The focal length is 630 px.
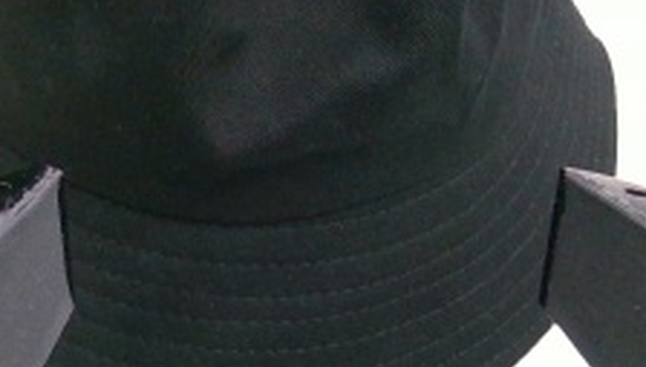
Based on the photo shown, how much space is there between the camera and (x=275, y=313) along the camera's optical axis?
0.167 metres

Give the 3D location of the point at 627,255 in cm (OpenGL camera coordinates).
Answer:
(3.9, -0.9, -8.7)

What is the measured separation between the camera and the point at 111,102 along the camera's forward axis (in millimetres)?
140

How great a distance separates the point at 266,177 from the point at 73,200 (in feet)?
0.171

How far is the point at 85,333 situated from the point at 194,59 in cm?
8.0

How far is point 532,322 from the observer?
198 millimetres

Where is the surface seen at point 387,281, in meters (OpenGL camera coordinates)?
(0.017, -0.027, -0.176)

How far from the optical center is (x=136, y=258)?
0.159 meters

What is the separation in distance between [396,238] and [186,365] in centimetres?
6.6

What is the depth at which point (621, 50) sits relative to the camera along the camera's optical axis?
30.2 cm

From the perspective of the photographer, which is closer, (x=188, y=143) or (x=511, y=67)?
(x=188, y=143)

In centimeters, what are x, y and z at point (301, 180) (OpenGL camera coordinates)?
(-0.6, 0.1, -15.7)

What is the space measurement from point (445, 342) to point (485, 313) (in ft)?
0.050

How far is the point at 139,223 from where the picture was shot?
157 millimetres

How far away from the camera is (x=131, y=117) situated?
0.141m

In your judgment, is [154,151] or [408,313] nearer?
[154,151]

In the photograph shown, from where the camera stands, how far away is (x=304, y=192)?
0.521ft

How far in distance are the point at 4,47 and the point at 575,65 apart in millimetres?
197

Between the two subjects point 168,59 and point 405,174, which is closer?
point 168,59

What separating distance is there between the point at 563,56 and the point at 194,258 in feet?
0.504

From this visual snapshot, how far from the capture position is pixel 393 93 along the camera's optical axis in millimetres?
149
